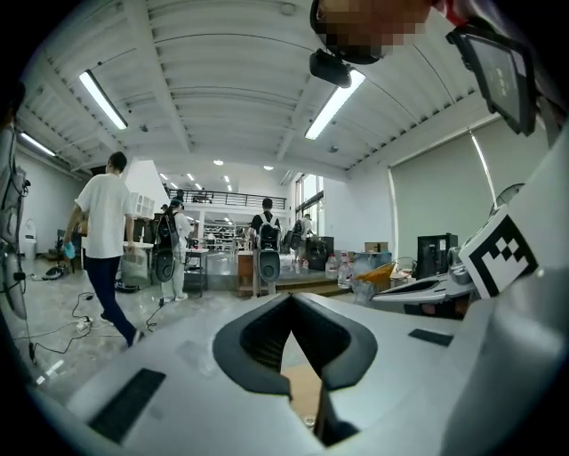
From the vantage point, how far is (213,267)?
2.624 metres

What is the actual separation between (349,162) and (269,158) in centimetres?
183.4

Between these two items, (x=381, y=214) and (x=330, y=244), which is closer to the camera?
(x=381, y=214)

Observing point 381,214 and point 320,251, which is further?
point 320,251

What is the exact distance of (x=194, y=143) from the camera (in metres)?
2.061

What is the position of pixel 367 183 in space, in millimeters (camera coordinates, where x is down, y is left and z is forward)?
(-931, -1783, 2574)

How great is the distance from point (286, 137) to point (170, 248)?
2.406m

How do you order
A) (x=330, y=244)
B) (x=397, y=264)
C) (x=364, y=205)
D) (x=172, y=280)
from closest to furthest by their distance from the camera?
(x=172, y=280) → (x=397, y=264) → (x=364, y=205) → (x=330, y=244)

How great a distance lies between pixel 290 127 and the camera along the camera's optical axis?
176.1cm

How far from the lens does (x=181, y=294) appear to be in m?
1.540

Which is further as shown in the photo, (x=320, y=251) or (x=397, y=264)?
(x=320, y=251)

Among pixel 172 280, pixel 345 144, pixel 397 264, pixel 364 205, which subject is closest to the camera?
pixel 172 280

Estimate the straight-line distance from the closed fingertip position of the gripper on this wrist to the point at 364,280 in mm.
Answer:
1892

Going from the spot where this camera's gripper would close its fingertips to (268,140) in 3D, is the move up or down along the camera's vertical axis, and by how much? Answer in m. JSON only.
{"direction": "up", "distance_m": 1.626}

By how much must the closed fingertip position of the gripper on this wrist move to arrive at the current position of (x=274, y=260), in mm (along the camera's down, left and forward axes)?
(438, 178, 1697)

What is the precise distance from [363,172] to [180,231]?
3.633 metres

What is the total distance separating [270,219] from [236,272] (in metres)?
1.325

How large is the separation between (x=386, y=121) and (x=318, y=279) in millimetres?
3028

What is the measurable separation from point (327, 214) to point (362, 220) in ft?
4.530

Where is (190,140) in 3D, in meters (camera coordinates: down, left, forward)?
(-1.623, 1.823, 1.939)

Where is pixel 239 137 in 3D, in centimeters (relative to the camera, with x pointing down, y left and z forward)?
(-159.4, 85.0, 207.5)

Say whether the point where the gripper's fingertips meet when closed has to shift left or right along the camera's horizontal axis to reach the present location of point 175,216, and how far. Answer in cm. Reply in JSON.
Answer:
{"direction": "left", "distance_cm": 151.8}

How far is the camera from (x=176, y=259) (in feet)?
4.831

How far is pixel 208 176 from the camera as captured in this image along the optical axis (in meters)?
5.253

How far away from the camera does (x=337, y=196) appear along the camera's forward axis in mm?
3595

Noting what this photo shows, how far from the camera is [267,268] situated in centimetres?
176.8

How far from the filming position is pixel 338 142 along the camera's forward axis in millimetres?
2154
